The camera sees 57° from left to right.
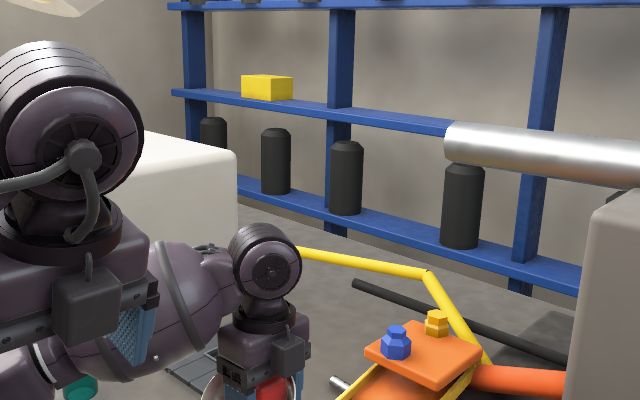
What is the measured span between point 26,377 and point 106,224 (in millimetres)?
298

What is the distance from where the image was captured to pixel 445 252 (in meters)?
2.685

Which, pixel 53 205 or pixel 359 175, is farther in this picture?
pixel 359 175

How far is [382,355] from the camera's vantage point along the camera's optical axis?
3.019 feet

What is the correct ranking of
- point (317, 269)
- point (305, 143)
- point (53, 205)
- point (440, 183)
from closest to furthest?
point (53, 205)
point (317, 269)
point (440, 183)
point (305, 143)

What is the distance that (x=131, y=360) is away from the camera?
416 millimetres

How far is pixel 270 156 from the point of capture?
11.181 ft

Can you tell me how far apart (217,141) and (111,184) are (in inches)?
140.05

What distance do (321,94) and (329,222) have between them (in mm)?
1016

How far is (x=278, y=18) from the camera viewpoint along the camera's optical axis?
3.990 m

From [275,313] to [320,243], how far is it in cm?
113.6

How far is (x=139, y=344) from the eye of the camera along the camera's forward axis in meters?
0.409

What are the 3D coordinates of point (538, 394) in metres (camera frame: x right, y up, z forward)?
(0.330, -0.294, 0.885)

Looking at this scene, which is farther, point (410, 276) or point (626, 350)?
point (410, 276)

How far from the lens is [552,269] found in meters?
2.462

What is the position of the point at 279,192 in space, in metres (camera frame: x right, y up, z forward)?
(-0.240, 0.044, 3.470)

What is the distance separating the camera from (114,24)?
3913 mm

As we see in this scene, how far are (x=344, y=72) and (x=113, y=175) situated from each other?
285.2 cm

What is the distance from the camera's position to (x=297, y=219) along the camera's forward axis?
423.7 centimetres

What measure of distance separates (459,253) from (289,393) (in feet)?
6.806

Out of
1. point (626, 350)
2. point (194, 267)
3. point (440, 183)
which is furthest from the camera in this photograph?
point (440, 183)

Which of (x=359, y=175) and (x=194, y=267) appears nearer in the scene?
(x=194, y=267)

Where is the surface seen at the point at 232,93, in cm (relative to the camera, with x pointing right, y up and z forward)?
(-55.5, 67.6, 371.7)
